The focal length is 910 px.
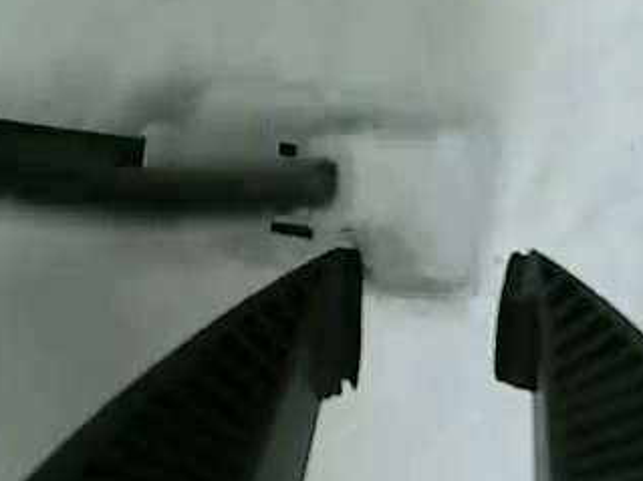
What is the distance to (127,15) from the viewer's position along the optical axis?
150 millimetres

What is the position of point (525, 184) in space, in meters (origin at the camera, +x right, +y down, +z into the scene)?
(0.033, -0.009, 0.148)

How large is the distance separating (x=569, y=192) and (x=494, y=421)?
4.1cm

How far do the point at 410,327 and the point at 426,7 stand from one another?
2.10 inches

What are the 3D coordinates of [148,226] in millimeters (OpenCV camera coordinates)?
(-29, -3, 157)

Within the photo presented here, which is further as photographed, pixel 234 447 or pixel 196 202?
pixel 196 202

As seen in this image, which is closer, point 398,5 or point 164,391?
point 164,391

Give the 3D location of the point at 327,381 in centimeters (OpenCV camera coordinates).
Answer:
(0.1, 1.9, 12.5)

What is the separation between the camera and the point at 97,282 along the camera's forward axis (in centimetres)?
16.0

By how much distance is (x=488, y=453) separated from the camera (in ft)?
0.520

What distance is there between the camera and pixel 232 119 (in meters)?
0.151

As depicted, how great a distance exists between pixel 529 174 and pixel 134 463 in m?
0.081

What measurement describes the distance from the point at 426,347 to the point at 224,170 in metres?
0.045

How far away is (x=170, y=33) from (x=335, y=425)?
72 millimetres

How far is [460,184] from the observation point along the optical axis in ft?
0.487

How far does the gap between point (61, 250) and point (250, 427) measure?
7.2 cm

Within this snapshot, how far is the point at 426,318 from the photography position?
15.5 cm

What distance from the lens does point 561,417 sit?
0.099m

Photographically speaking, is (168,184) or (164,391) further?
(168,184)

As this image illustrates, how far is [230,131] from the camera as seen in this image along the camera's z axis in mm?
152

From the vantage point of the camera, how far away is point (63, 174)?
155 mm
